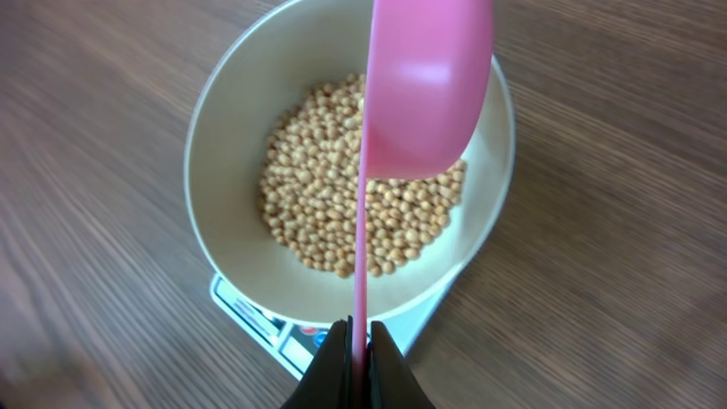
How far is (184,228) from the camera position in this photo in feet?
1.074

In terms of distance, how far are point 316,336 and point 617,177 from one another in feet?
0.712

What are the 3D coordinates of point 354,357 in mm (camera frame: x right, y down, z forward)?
(-1, 32, 76)

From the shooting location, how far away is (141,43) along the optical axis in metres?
0.383

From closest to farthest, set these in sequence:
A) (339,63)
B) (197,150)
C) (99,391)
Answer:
(197,150), (339,63), (99,391)

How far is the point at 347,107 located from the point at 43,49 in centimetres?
45.0

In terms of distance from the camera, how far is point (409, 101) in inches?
4.09

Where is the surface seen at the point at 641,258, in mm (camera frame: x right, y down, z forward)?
(164, 32, 212)

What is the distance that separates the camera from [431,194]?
21.0 cm

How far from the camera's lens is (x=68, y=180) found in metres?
0.391

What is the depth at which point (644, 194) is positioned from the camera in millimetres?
216

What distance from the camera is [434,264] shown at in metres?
0.187

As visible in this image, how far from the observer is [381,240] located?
0.214 m

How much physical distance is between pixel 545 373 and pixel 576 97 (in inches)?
6.86

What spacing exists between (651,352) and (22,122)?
636 millimetres

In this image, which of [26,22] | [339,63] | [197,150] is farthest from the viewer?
[26,22]

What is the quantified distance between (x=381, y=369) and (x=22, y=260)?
1.636ft

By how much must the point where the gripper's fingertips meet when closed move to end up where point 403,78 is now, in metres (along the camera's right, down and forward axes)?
(0.012, -0.069, 0.007)

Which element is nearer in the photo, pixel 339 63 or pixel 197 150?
pixel 197 150

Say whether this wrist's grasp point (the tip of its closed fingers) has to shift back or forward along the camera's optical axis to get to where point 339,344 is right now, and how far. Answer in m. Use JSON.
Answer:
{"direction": "back", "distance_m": 0.018}

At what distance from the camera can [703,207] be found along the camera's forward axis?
0.676 feet

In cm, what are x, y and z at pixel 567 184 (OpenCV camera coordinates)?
(13.1, -1.2, 23.1)

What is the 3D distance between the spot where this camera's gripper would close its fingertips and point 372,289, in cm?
10.8

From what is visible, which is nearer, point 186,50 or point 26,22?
point 186,50

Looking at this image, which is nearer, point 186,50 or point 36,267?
point 186,50

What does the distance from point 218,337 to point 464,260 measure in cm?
23.6

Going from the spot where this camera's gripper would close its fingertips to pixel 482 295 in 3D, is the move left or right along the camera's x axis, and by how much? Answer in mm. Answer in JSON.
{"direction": "right", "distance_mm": 79}
